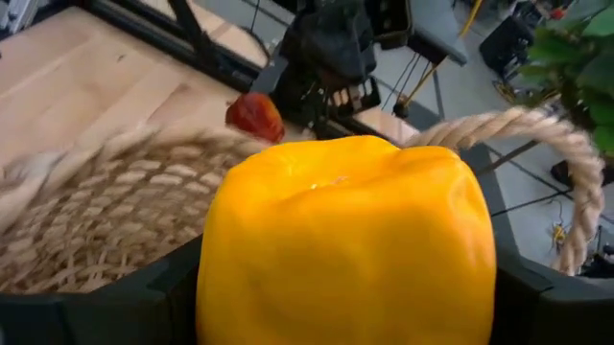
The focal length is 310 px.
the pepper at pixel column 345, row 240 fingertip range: 51 mm
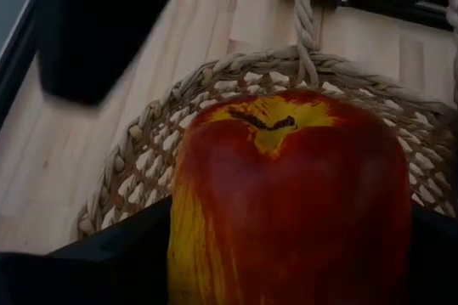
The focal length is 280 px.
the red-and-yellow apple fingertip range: 48 mm
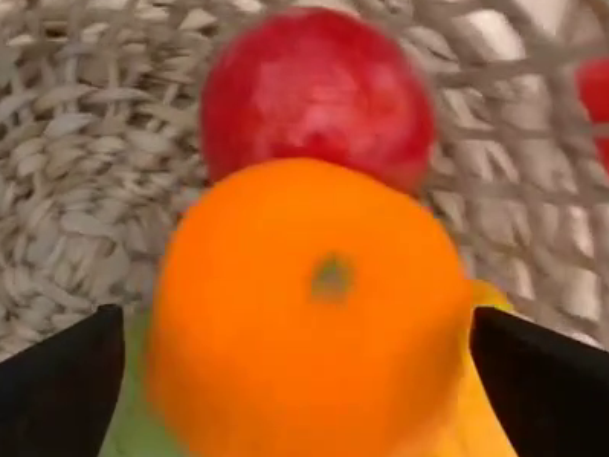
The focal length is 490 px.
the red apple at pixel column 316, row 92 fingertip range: 71 mm
